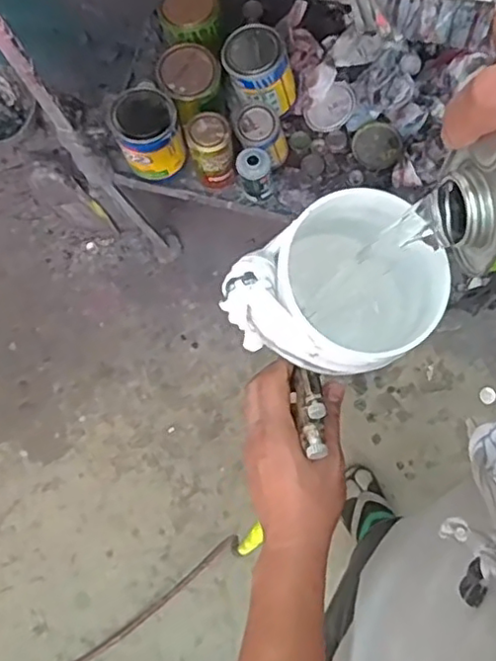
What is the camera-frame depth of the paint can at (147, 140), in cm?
104.3
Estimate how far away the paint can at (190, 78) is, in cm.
105.5
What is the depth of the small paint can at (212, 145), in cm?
104.1
